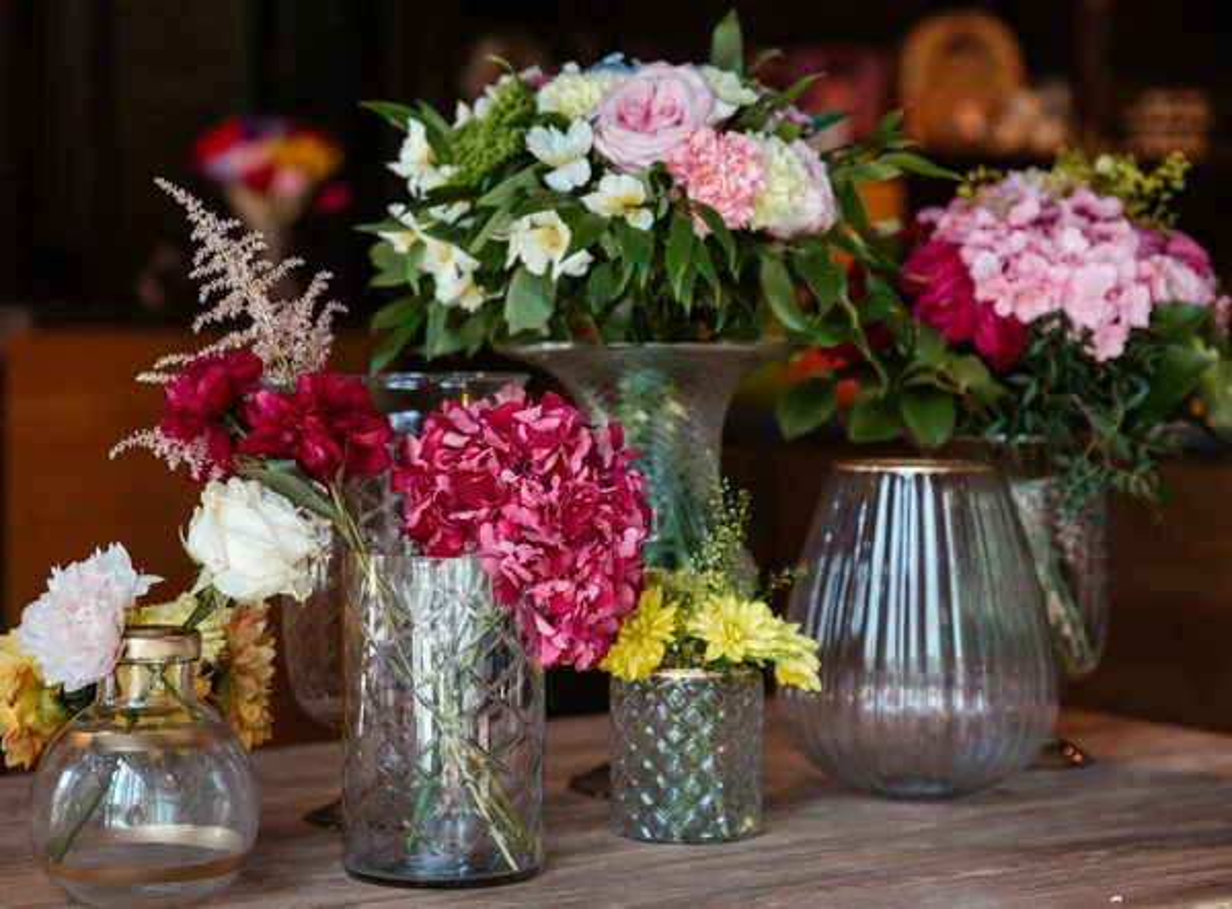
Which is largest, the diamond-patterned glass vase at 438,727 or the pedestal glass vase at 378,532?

The bigger one is the pedestal glass vase.

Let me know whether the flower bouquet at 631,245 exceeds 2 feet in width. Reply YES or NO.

NO

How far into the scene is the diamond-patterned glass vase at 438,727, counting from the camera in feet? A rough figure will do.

Maybe 7 feet.

